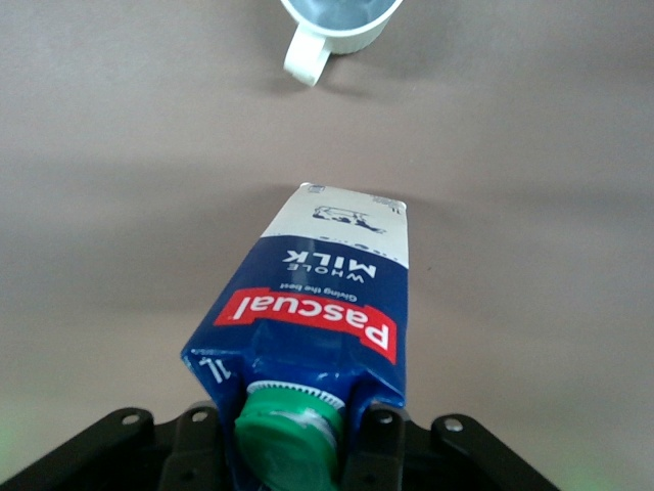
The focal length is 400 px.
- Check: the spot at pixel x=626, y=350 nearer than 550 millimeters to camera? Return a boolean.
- True
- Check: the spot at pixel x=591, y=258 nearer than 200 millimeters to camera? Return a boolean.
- False
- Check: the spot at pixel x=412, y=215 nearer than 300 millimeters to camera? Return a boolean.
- False
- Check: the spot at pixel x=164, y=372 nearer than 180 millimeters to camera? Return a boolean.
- False
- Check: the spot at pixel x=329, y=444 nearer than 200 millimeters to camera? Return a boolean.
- True
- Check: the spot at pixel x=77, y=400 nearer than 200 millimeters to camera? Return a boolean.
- False
